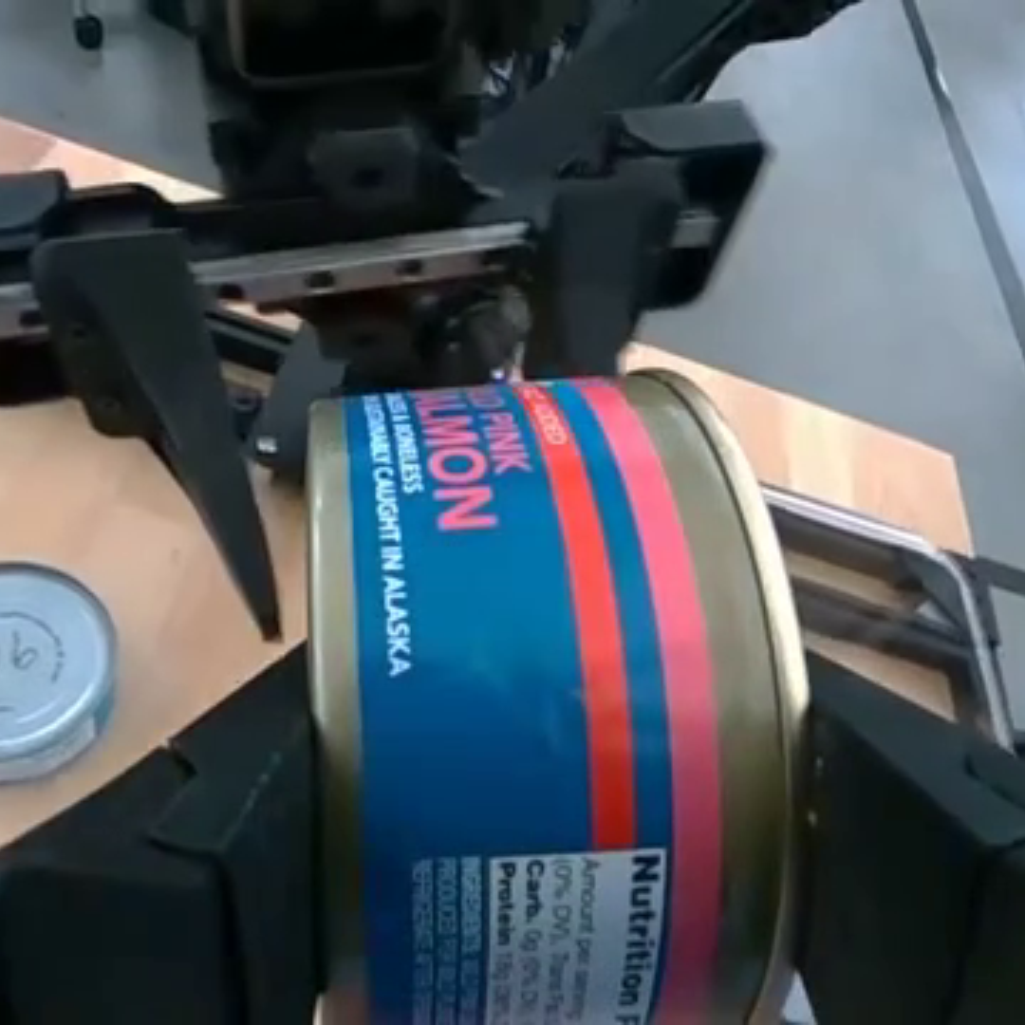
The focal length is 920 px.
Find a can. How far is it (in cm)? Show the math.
Location: (559, 681)
Edges: (314, 701), (807, 694)
Size in the image = √((807 - 314)² + (701 - 694)²) = 493 px
True size ≈ 4.5 cm
Distance from the camera = focal length · true size / size in the image = 920 · 4.5 / 493 = 8.4 cm
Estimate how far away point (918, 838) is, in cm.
6.7
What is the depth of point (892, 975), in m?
0.071
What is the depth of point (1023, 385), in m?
2.440
